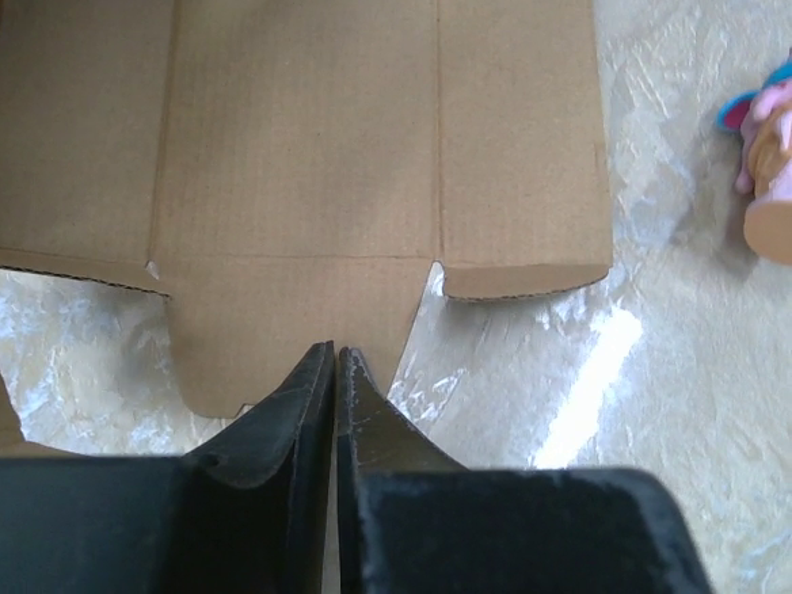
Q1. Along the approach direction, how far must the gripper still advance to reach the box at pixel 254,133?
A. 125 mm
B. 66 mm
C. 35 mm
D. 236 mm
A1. B. 66 mm

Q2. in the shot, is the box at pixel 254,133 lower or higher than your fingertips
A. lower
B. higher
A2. B. higher

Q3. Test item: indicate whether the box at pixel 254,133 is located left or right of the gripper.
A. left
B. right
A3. A. left

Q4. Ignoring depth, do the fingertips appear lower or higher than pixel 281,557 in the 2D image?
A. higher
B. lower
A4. A. higher

